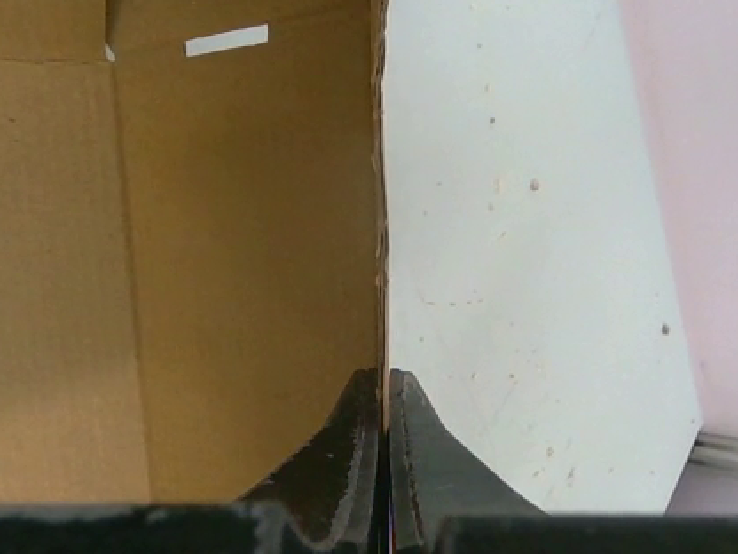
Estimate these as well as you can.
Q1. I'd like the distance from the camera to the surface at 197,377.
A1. About 8.4 inches.

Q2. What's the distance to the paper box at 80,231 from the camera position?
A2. About 8.6 inches.

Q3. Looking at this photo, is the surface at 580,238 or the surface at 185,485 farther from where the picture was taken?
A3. The surface at 580,238.

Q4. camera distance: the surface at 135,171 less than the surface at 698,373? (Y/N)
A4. Y.

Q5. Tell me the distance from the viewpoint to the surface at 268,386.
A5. About 7.5 inches.

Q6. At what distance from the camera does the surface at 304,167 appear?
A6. About 6.8 inches.

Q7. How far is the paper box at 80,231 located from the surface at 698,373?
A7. About 24.5 inches.

